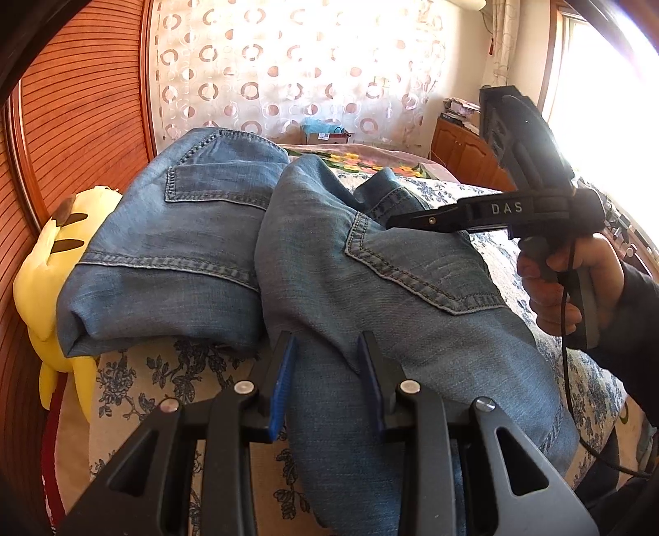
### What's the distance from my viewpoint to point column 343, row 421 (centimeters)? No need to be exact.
The camera is 9 cm from point column 343, row 421.

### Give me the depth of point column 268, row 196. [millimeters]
Somewhere near 193 mm.

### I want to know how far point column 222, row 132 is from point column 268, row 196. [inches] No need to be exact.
My estimate is 6 in.

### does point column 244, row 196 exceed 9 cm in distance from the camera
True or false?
True.

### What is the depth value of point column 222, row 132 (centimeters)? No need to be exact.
That's 25 cm.

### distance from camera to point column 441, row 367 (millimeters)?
The depth is 96 mm.

